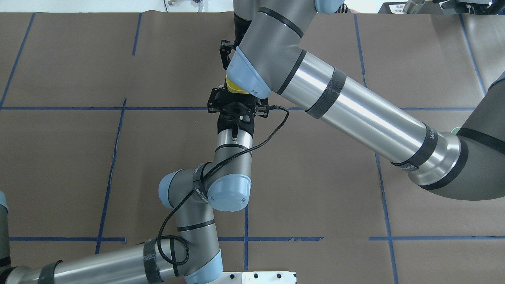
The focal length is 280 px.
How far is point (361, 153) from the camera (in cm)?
85.0
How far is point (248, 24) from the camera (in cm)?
50.7
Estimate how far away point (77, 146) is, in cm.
85.1
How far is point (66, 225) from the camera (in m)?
0.76
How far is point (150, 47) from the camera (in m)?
0.97
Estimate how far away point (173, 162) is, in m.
0.83
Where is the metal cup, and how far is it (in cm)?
(412, 7), 107.7 cm
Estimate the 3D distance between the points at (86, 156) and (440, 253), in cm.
104.6
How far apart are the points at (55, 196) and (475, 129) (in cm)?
99.4
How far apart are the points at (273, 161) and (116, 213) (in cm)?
47.1
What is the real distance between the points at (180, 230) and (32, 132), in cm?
66.6
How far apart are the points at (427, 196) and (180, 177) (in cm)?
70.3
